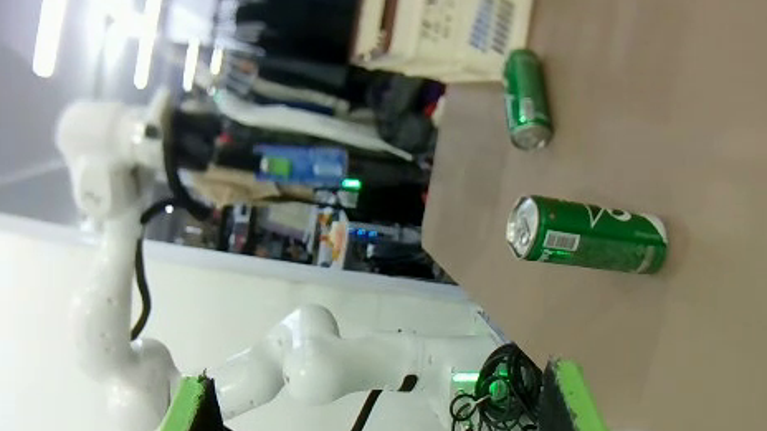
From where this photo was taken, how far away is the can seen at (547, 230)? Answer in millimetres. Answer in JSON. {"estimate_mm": 431}
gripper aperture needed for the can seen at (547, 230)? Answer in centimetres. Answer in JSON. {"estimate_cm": 4.8}
